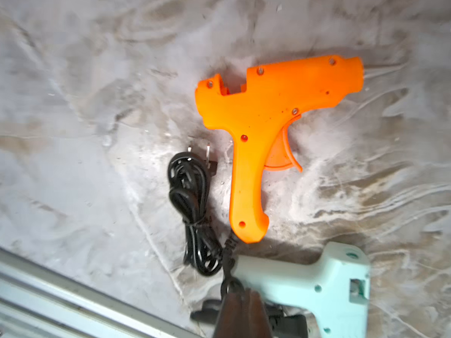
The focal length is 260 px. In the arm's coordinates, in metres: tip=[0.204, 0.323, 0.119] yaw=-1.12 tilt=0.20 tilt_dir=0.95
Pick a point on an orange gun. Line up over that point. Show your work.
Orange gun: at (287, 89)
Spot straight below the gripper: (256, 205)
Offset right in the picture ≈ 0.017 m
Offset up in the picture ≈ 0.071 m
Picture right, in the arm's axes = (cos(yaw), sin(yaw)) = (cos(-1.12), sin(-1.12)) = (0.436, -0.900)
Picture up, in the arm's axes = (-sin(yaw), cos(yaw)) = (0.900, 0.436)
Move = offset right × picture right + offset up × picture up = 0.017 × (0.436, -0.900) + 0.071 × (0.900, 0.436) = (0.071, 0.016) m
Target = tip + move = (0.204, 0.323) + (0.071, 0.016) = (0.275, 0.339) m
Distance to move = √(0.071² + 0.016²) = 0.073 m
Lined up already (within 0.02 m)? 0.073 ≥ 0.02, so no
